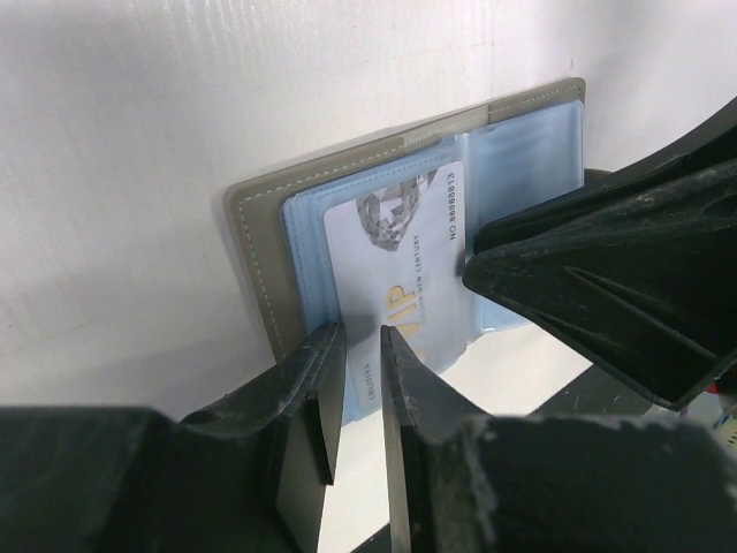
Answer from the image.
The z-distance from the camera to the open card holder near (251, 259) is 127 mm.
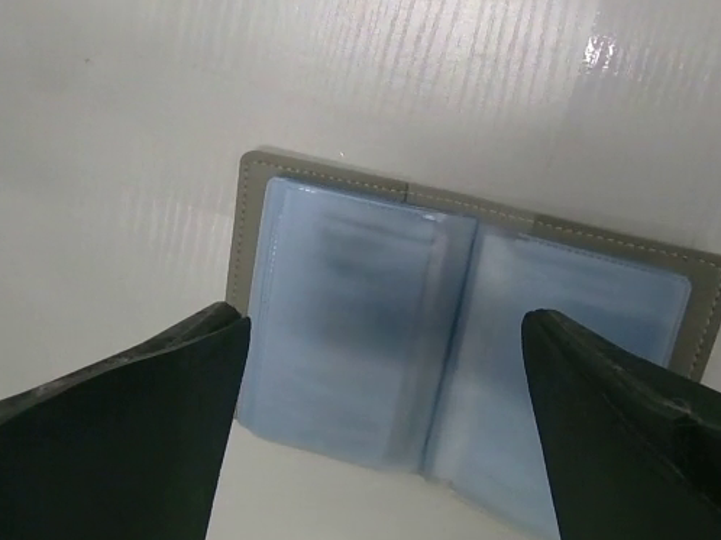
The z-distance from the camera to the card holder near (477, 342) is 186 mm.
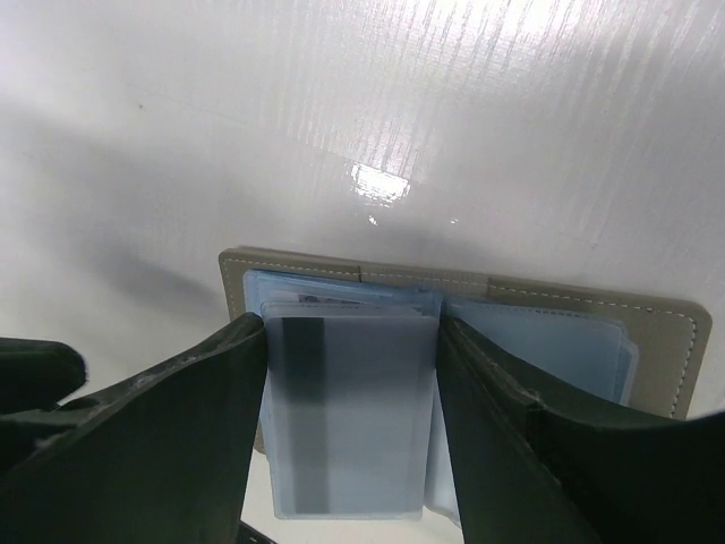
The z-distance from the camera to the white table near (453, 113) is 127 mm.
